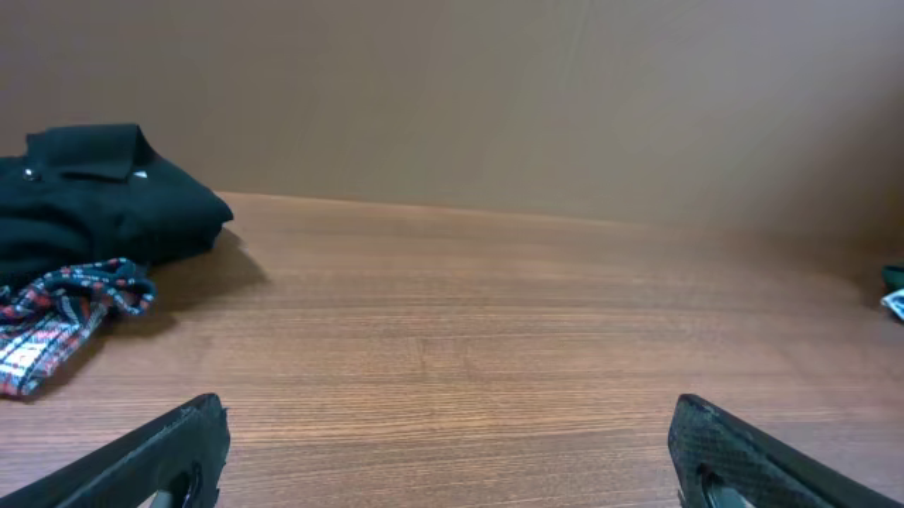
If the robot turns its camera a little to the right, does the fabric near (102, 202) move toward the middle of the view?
No.
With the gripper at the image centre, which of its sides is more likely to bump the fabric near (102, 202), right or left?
Left.
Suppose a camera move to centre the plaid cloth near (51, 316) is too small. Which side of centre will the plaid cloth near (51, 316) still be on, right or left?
Left.
